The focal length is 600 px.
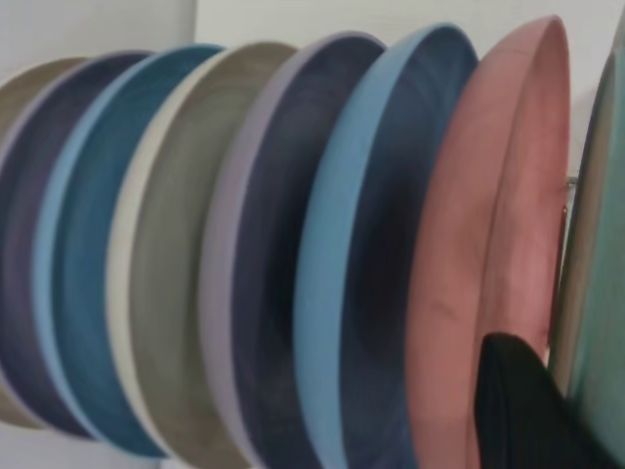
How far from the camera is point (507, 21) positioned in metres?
0.346

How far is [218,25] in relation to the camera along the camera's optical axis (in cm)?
41.6

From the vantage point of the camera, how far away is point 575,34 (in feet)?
1.094

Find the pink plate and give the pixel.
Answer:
[488, 245]

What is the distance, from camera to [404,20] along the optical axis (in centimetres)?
36.9

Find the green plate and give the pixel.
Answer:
[605, 294]

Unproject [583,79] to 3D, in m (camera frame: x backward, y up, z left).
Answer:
(-0.333, 0.089, -0.145)

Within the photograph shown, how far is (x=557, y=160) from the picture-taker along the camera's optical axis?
293 millimetres

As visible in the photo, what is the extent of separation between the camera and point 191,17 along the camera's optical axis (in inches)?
16.68

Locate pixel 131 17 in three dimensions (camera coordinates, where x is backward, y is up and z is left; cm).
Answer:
(-44.0, 16.4, 13.7)

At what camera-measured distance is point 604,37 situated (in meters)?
0.328

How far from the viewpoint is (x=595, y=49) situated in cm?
33.0
